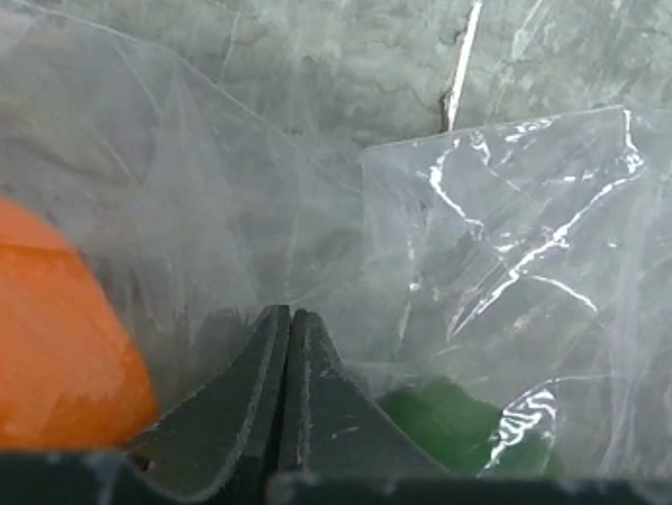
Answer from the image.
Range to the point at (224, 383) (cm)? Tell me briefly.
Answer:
The point at (224, 383) has a depth from the camera of 10 cm.
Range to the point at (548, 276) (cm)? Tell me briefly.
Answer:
The point at (548, 276) has a depth from the camera of 21 cm.
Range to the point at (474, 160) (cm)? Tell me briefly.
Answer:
The point at (474, 160) has a depth from the camera of 19 cm.
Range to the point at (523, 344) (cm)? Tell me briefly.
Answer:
The point at (523, 344) has a depth from the camera of 21 cm.
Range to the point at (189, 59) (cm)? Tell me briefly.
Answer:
The point at (189, 59) has a depth from the camera of 14 cm.
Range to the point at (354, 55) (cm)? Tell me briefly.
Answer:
The point at (354, 55) has a depth from the camera of 16 cm.
